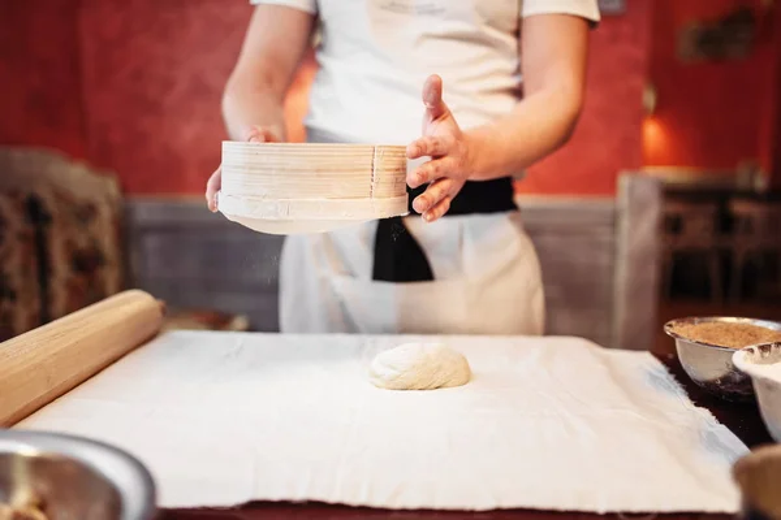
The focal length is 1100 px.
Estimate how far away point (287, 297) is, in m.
1.521
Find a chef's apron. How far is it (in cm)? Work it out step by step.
Pixel: (428, 306)
Edge pixels: (280, 285), (538, 269)
Size in the image = sqrt((538 - 280)^2 + (285 - 269)^2) = 258 px
Real size: about 34.1 cm
Distance = focal length * real size / size in the image = 1100 * 34.1 / 258 = 145.4 cm
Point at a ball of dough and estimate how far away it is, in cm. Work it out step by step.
Pixel: (419, 368)
Edge pixels: (369, 369), (467, 365)
Size in the image = sqrt((467 - 369)^2 + (369 - 365)^2) = 98 px
Real size: about 10.5 cm
Distance = focal length * real size / size in the image = 1100 * 10.5 / 98 = 117.9 cm
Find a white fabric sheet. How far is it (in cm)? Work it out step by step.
Pixel: (408, 436)
Edge pixels: (17, 425), (741, 446)
Size in the image = sqrt((741 - 17)^2 + (446 - 425)^2) = 724 px
Real size: about 70.5 cm
Distance = focal length * real size / size in the image = 1100 * 70.5 / 724 = 107.1 cm
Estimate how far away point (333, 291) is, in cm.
146.3
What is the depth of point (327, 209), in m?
1.096
